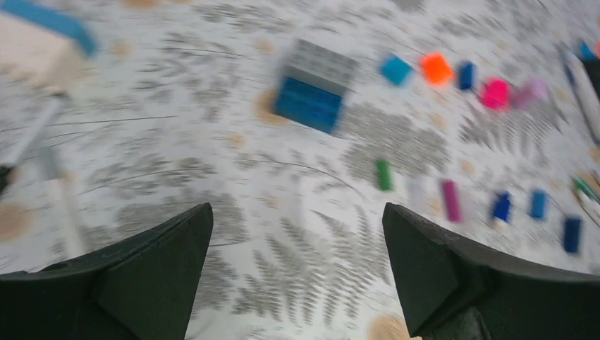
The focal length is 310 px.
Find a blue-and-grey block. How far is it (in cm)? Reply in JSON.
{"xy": [318, 66], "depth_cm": 27.5}
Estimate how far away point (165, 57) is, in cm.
29.6
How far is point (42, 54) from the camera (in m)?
0.24
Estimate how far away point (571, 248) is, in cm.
31.6
